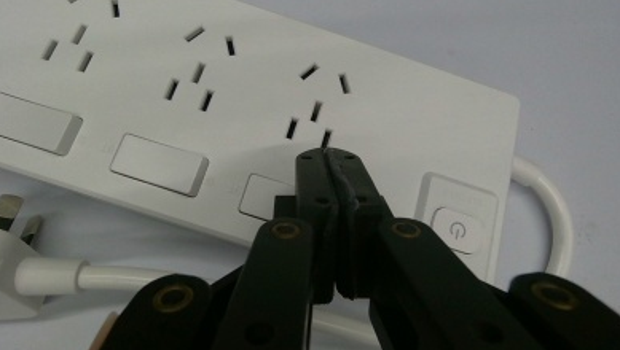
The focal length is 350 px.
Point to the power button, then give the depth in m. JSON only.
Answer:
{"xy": [459, 229], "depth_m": 0.119}

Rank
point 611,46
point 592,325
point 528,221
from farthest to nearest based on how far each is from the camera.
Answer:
point 611,46
point 528,221
point 592,325

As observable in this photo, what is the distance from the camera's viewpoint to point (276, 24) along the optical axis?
13.0 centimetres

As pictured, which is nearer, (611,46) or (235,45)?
(235,45)

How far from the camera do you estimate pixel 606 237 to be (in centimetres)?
15.4

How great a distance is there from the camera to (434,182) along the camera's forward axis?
123mm

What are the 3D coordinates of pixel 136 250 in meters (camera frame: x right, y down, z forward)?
(-0.066, 0.029, 0.129)

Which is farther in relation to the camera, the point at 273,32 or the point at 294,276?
the point at 273,32

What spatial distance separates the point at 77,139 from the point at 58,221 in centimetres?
3.9

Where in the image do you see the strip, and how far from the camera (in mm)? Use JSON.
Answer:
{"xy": [227, 104], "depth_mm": 121}

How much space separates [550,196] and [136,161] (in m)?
0.162

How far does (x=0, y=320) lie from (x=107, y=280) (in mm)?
51

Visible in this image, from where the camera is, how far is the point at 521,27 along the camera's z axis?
0.176 meters

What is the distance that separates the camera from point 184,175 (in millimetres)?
112

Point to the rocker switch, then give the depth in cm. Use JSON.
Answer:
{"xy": [263, 199], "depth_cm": 11.4}

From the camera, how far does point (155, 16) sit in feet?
0.409

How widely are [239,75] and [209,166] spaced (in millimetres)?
35

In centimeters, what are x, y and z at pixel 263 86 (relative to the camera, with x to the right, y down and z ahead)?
(-1.7, -3.2, 12.4)

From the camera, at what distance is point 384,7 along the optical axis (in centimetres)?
16.8

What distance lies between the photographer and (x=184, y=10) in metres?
0.127
